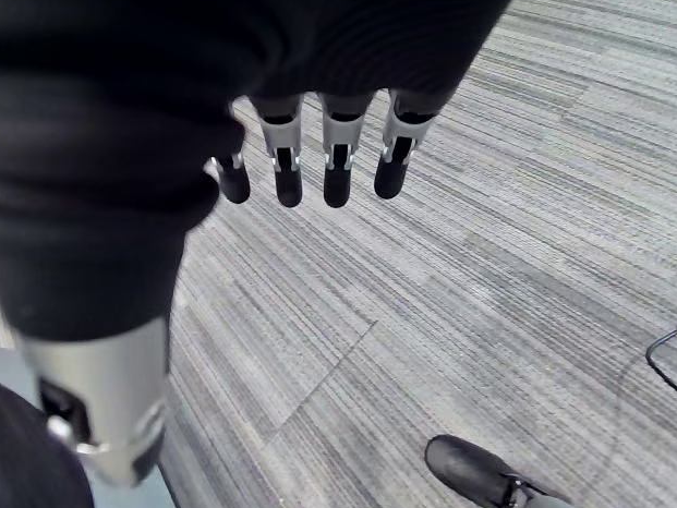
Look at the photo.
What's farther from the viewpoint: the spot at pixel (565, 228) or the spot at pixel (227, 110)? the spot at pixel (565, 228)
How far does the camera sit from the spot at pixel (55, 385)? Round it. about 8 cm
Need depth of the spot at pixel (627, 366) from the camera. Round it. about 45 cm
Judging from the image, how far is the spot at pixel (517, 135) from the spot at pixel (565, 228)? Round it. about 20 cm
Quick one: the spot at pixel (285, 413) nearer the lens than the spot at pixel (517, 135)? yes
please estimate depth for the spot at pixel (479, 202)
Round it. about 61 cm
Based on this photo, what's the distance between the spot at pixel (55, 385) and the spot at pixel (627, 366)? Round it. about 59 cm
